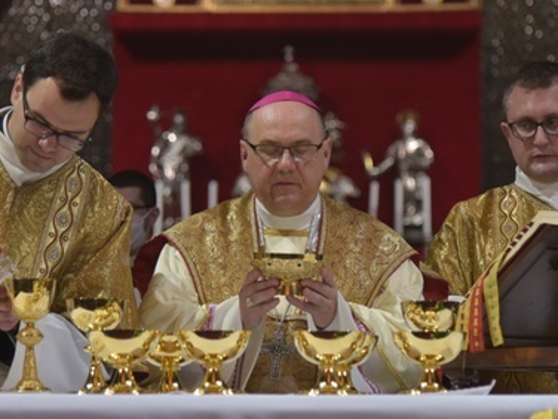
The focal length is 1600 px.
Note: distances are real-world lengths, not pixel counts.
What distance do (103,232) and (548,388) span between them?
120cm

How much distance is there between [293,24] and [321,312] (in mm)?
5557

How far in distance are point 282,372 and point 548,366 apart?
74cm

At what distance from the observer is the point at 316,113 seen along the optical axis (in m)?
4.18

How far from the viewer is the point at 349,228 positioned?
14.0 feet

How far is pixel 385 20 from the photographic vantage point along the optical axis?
8719 millimetres

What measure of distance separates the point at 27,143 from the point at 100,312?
2.75 feet

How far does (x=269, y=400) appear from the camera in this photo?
2.88 metres

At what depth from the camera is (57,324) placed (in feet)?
12.3

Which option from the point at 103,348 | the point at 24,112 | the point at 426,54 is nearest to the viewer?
the point at 103,348

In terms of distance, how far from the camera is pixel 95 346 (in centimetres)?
326

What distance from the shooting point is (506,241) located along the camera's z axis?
4437 mm

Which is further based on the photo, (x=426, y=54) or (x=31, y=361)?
(x=426, y=54)

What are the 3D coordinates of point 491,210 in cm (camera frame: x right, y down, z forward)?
(60, 0, 455)

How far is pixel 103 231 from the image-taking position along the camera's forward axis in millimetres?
4092

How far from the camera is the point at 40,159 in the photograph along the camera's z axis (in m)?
4.06

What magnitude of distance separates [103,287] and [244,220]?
19.4 inches

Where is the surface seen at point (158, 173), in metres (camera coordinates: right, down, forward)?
(-0.67, -0.20, 8.95)

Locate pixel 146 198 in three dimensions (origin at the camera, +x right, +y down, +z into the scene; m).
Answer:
(-0.52, -0.04, 6.22)

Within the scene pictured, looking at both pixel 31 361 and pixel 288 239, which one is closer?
pixel 31 361

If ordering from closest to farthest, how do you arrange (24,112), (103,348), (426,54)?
(103,348) < (24,112) < (426,54)

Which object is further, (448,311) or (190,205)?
(190,205)

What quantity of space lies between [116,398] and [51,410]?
119mm
